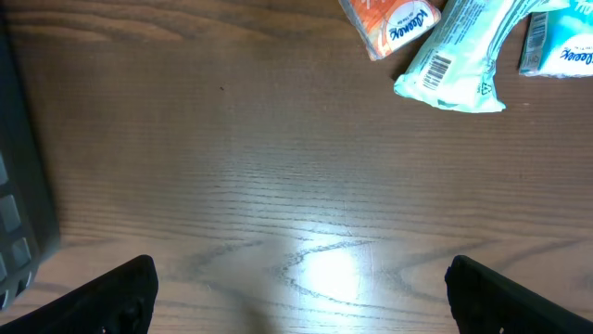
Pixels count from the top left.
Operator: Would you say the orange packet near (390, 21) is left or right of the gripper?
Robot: Right
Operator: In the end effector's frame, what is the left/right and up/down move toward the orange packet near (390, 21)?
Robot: Right 6.4 centimetres, up 7.2 centimetres
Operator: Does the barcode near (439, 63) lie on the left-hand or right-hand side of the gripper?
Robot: Right
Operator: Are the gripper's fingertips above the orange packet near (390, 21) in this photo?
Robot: No
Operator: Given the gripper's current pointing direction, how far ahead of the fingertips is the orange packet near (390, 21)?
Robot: Approximately 16.1 centimetres
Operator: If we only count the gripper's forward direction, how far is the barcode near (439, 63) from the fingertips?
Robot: Approximately 15.7 centimetres
